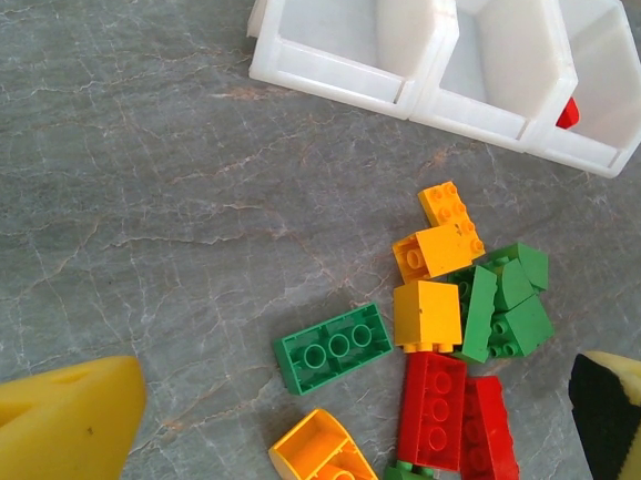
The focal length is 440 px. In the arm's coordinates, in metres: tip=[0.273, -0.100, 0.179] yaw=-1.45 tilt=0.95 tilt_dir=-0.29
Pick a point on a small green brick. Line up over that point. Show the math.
Small green brick: pixel (478, 292)
Going straight down, the gripper lands at: (205, 387)
Gap right in the picture ≈ 0.167 m
Gap up in the picture ≈ 0.060 m
Picture right, in the arm's axes = (cos(yaw), sin(yaw)) = (cos(-1.45), sin(-1.45)) = (0.121, -0.993)
Picture up, in the arm's axes = (-sin(yaw), cos(yaw)) = (0.993, 0.121)
Move = gap right × picture right + gap up × picture up = 0.167 × (0.121, -0.993) + 0.060 × (0.993, 0.121) = (0.080, -0.159) m
Target = tip + move = (0.273, -0.100) + (0.080, -0.159) = (0.353, -0.259) m
Distance to move = √(0.080² + (-0.159)²) = 0.178 m
Lined up to begin with (within 0.02 m)? 0.178 ≥ 0.02, so no
